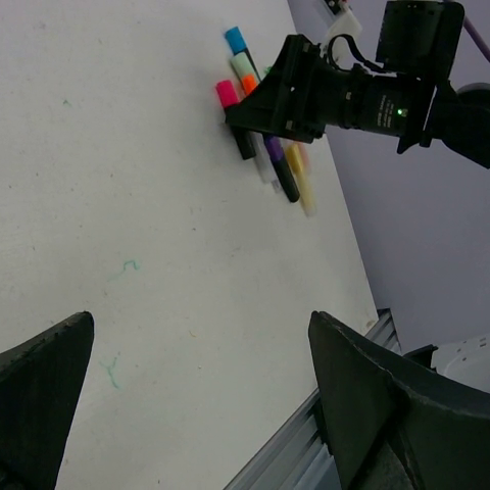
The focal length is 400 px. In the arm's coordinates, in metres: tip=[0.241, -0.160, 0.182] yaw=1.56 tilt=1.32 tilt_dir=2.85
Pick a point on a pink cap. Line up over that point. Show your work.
Pink cap: pixel (227, 92)
Going straight down, the gripper lands at: (10, 348)
Error right in the image ≈ 0.202 m
Error up in the image ≈ 0.341 m
Image right, in the arm's axes = (cos(yaw), sin(yaw)) = (cos(1.56), sin(1.56)) = (0.011, 1.000)
Image up, in the arm's axes = (-sin(yaw), cos(yaw)) = (-1.000, 0.011)
Move = error right × image right + error up × image up = 0.202 × (0.011, 1.000) + 0.341 × (-1.000, 0.011) = (-0.339, 0.206) m
Target = tip + move = (0.241, -0.160) + (-0.339, 0.206) = (-0.098, 0.046) m
Distance to move = √((-0.339)² + 0.206²) = 0.397 m
Lined up to begin with (within 0.02 m)? 0.397 ≥ 0.02, so no
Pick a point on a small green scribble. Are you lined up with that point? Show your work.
Small green scribble: pixel (109, 368)
Going straight down, the gripper lands at: (10, 348)
Error right in the image ≈ 0.078 m
Error up in the image ≈ -0.007 m
Image right, in the arm's axes = (cos(yaw), sin(yaw)) = (cos(1.56), sin(1.56)) = (0.011, 1.000)
Image up, in the arm's axes = (-sin(yaw), cos(yaw)) = (-1.000, 0.011)
Move = error right × image right + error up × image up = 0.078 × (0.011, 1.000) + (-0.007) × (-1.000, 0.011) = (0.008, 0.078) m
Target = tip + move = (0.241, -0.160) + (0.008, 0.078) = (0.249, -0.082) m
Distance to move = √(0.008² + 0.078²) = 0.078 m
Lined up (within 0.02 m)? 0.078 ≥ 0.02, so no
